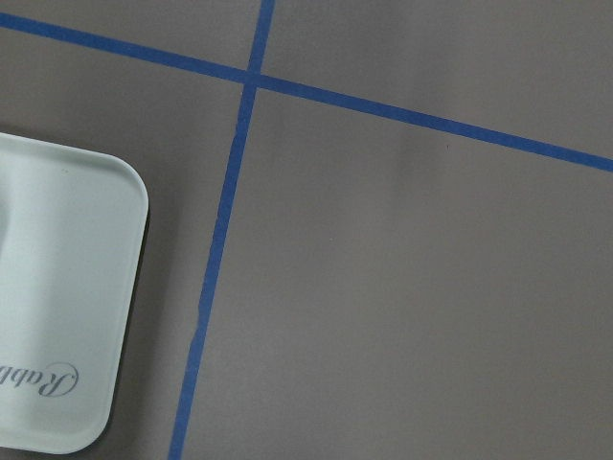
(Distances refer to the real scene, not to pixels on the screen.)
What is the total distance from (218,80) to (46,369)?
25.3cm

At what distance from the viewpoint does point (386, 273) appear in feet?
1.176

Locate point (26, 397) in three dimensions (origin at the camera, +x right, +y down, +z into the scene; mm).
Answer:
(-210, 126, 329)

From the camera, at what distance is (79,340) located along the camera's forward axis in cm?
33.1

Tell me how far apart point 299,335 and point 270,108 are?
0.180m

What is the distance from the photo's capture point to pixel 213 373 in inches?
13.66

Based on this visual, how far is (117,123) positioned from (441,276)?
0.919 feet

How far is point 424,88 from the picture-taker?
0.353 metres

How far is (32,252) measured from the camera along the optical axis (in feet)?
1.064

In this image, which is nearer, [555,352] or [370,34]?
[370,34]

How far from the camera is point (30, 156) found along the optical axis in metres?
0.320

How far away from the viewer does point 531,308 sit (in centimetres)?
37.3

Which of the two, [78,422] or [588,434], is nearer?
[78,422]

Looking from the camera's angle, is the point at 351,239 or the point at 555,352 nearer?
the point at 351,239

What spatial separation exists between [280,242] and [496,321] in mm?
193

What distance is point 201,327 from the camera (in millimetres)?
344

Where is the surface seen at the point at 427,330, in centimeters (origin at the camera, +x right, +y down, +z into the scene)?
(10.0, 8.4, 36.5)

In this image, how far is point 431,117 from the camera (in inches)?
13.98

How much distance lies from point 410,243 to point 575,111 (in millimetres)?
178

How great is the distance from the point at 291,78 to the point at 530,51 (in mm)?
198

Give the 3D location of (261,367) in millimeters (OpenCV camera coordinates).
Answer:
(-36, 111, 351)
